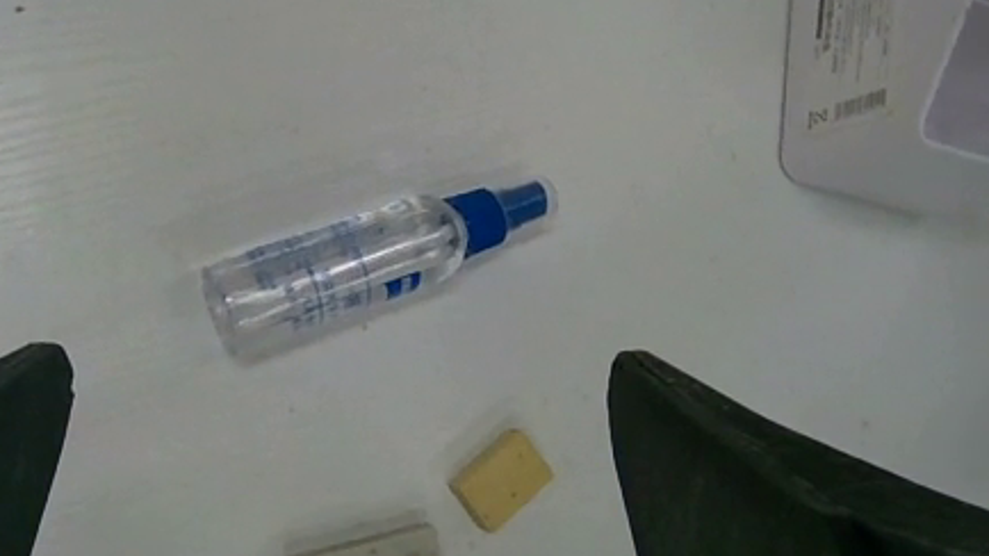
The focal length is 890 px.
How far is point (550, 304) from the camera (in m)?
0.344
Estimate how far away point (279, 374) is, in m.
0.308
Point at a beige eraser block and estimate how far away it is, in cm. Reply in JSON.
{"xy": [509, 470], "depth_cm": 31.9}
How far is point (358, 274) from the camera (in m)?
0.292
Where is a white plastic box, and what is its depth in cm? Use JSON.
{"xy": [946, 55], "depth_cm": 31.6}
